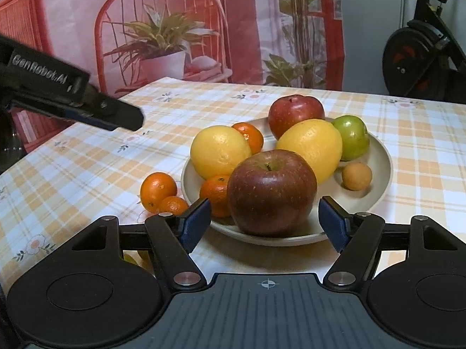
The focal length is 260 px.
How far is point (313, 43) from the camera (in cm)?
93.8
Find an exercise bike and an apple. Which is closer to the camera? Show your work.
Exercise bike: pixel (424, 61), depth ≈ 103.7 cm
Apple: pixel (272, 188), depth ≈ 15.9 cm
Depths: 15.9 < 103.7
Closer to the camera: apple
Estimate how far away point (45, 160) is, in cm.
33.5
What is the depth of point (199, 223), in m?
0.109
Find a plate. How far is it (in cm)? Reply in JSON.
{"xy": [378, 158], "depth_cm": 23.6}
